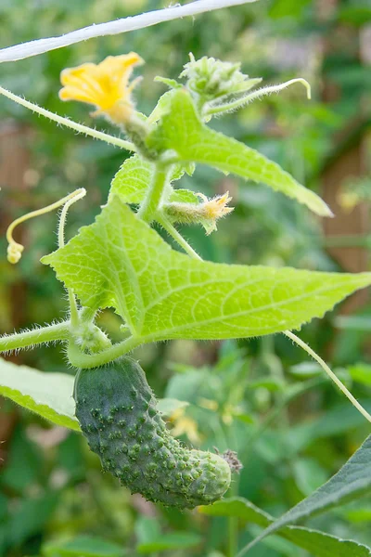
Measure the width of the cucumber at pixel (142, 438) from the image. In centimetres, please. Digits only. 3
Measure the width of the wilted yellow flower at pixel (103, 85) from the image. In centimetres, please. Digits only. 3
Can you tell how far the wilted yellow flower at pixel (103, 85) is from the camera in centimetres? Digits only. 43
Checking: how far is the curled tendril at pixel (19, 247) from my camera right now in centimetres? Digits only. 50
Give me the depth of the large green leaf at pixel (223, 152). In centimetres, please. Digits only. 43
